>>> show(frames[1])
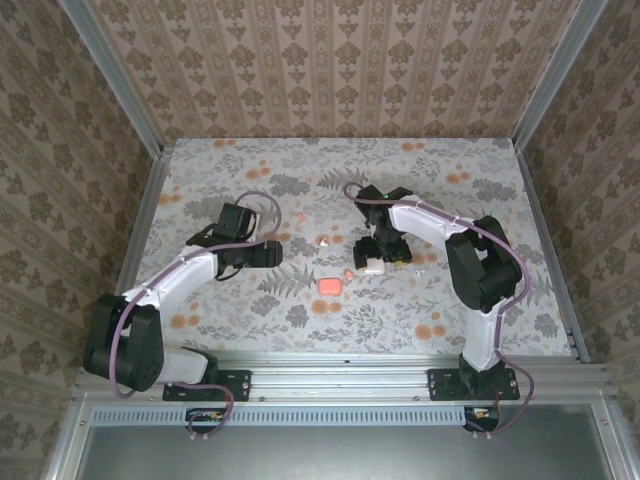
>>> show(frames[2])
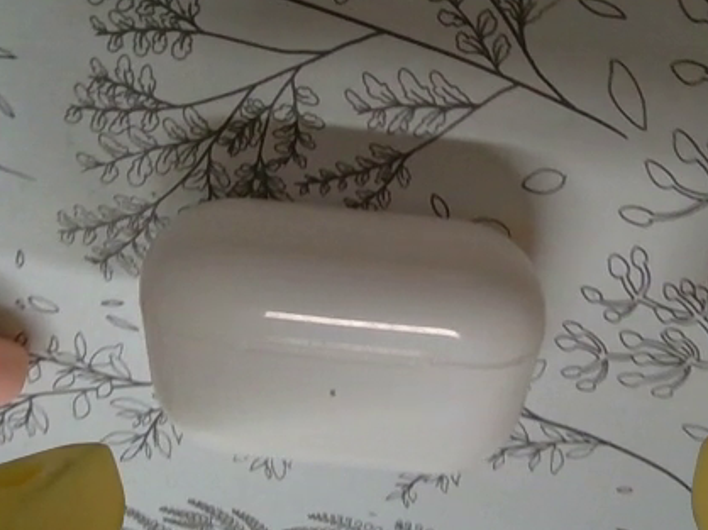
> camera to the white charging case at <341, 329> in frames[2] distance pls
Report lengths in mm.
90 mm
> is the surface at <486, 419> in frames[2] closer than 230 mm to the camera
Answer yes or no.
yes
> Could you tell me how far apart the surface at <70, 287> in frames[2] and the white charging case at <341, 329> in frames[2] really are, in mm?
56 mm
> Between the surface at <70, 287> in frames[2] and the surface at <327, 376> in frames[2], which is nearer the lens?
the surface at <327, 376> in frames[2]
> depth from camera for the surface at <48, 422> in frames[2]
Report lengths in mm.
137 mm
